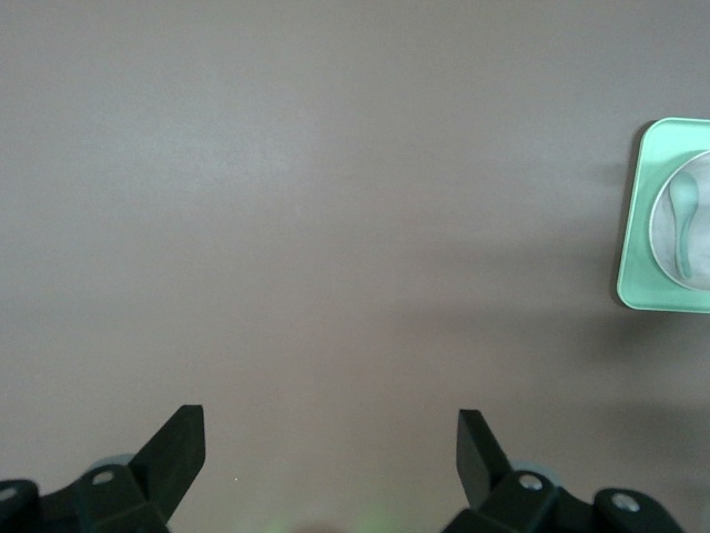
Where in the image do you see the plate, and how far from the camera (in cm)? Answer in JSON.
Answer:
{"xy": [671, 238], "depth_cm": 60.0}

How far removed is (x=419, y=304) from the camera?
0.62 m

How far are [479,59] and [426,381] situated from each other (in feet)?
1.50

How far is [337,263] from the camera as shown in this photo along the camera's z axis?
0.61 m

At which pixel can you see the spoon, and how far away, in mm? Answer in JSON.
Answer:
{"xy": [685, 212], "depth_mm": 593}

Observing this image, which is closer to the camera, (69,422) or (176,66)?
(176,66)

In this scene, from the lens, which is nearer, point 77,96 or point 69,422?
point 77,96

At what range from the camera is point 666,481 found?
2.200ft

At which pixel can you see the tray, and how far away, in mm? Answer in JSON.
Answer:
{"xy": [632, 238], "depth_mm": 604}

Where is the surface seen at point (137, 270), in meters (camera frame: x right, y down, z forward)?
(-0.317, -0.001, 0.612)

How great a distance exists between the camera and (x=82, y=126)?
0.58 m

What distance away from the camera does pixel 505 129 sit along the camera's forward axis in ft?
1.91

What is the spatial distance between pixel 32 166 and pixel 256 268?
13.24 inches

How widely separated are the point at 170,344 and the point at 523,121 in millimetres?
592

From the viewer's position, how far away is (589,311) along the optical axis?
626 mm

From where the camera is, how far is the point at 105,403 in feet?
2.12

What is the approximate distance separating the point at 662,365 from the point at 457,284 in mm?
339

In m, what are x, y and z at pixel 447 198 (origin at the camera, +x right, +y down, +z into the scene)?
(0.124, -0.102, 0.598)

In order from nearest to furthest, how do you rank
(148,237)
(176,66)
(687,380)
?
(176,66)
(148,237)
(687,380)

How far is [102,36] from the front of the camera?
0.56 metres
